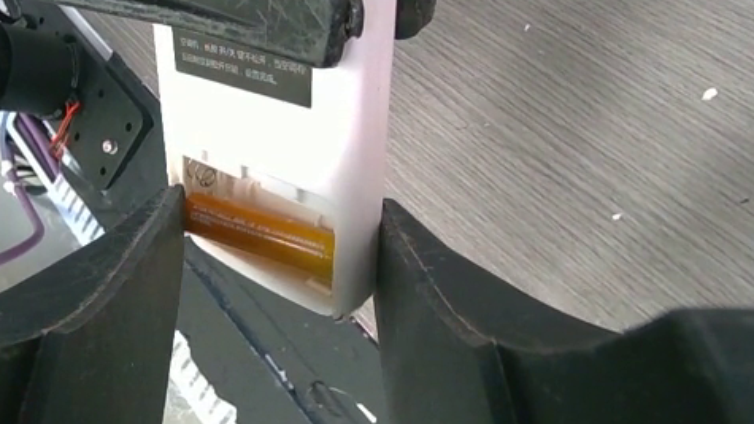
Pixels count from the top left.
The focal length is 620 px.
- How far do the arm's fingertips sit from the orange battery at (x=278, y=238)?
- 2.0 centimetres
